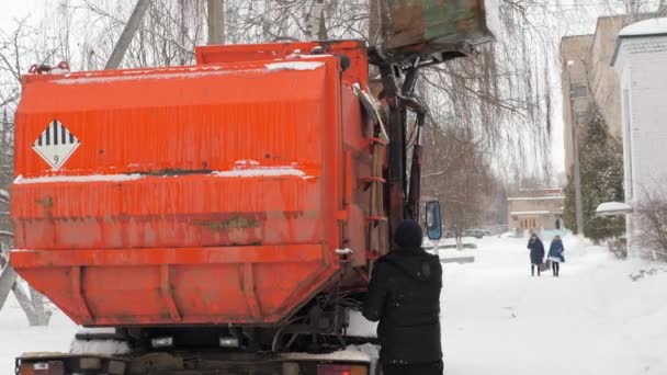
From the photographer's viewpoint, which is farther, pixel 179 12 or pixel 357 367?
pixel 179 12

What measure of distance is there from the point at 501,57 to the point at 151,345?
10.6 m

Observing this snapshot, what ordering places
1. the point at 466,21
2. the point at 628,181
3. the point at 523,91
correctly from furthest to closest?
the point at 628,181
the point at 523,91
the point at 466,21

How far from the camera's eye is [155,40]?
15.6 metres

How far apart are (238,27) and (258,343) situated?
1010 centimetres

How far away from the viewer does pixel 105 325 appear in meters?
4.93

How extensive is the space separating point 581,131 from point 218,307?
43.5 metres

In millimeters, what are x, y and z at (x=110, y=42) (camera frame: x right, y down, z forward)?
(-4454, -2900, 15898)

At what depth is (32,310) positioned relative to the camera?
14711 mm

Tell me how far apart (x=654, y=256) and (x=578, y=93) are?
45.2m

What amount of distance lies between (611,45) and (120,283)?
161ft

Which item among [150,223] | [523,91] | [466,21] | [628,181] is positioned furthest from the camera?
[628,181]

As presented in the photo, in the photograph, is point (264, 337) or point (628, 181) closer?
point (264, 337)

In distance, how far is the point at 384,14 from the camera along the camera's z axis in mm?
6488

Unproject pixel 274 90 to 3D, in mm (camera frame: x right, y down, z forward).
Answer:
(-348, -575, 4719)

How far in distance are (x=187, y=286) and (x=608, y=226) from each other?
1210 inches

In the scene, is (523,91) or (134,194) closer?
(134,194)

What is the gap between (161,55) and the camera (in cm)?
1577

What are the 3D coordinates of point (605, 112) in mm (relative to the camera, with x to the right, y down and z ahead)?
(16898, -4677, 49594)

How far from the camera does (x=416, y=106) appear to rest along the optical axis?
6938 millimetres

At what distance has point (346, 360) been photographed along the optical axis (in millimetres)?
4922

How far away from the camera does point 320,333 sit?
5367 millimetres

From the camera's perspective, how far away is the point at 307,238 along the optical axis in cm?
452
